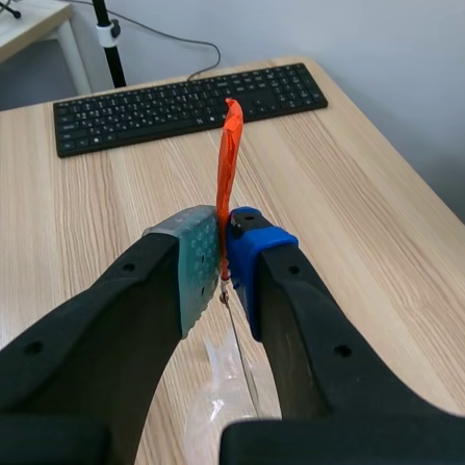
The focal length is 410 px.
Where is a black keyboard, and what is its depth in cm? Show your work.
Position in the image: (101, 122)
Opposite edges: (55, 131), (314, 82)
Size in pixels = √((314 − 55)² + (131 − 82)²) = 264 px
Physical size ≈ 41.7 cm
Depth = focal length × physical size / size in pixels = 410 × 41.7 / 264 = 64.8 cm
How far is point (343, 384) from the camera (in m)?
0.059
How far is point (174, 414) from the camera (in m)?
0.367
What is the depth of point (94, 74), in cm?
100.3
